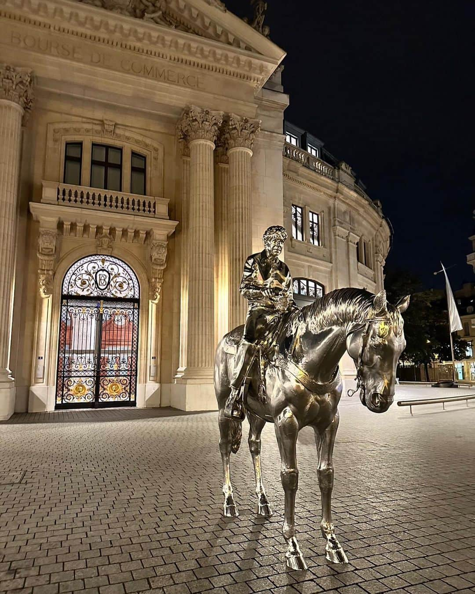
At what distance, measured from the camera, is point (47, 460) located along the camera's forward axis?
26.2 feet

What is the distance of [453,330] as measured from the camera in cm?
2836

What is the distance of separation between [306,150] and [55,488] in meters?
28.6

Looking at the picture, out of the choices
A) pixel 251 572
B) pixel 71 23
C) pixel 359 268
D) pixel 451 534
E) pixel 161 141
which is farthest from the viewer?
pixel 359 268

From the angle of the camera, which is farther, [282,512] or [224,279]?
[224,279]

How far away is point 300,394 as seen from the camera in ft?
13.0

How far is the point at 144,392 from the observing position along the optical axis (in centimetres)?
1798

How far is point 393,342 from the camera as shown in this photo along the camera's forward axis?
11.1 ft

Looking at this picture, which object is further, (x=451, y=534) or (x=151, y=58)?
(x=151, y=58)

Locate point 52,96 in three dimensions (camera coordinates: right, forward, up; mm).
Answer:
(-7308, 17562, 7933)

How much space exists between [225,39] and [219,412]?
18407mm

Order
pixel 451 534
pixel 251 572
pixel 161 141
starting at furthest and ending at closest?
pixel 161 141 → pixel 451 534 → pixel 251 572

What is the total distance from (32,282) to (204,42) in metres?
11.8

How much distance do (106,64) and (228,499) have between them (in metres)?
17.3

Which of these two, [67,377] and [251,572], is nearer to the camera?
[251,572]

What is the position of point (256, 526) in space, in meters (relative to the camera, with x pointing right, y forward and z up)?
(0.20, 4.68, -2.41)

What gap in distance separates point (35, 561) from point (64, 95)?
17790 mm

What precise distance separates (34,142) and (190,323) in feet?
31.1

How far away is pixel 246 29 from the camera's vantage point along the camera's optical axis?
18953 millimetres

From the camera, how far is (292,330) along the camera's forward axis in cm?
425

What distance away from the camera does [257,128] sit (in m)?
19.4

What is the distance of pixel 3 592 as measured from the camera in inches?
131

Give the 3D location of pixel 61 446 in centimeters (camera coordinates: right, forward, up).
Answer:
(-372, 938, -315)
